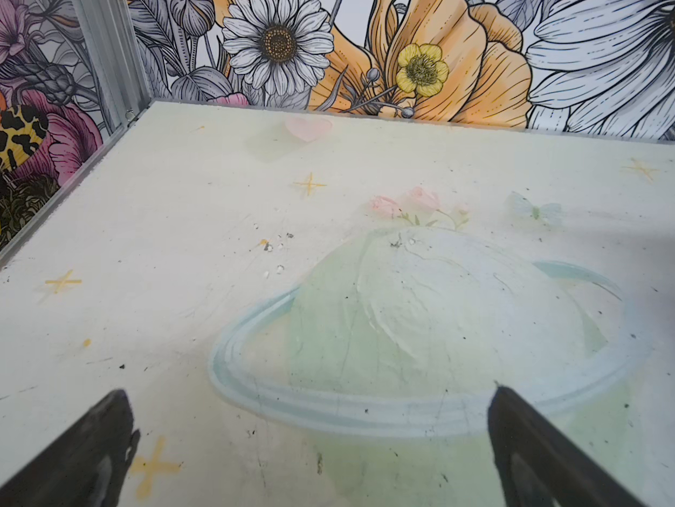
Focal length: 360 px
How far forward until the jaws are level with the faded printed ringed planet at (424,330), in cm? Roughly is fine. About 11 cm, forward only.
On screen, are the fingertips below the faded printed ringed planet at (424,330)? Yes.
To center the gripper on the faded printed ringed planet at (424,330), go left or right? Right, judging by the image.
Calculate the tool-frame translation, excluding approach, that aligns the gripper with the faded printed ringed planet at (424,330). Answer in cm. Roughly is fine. Move the gripper 7 cm right and 8 cm down.
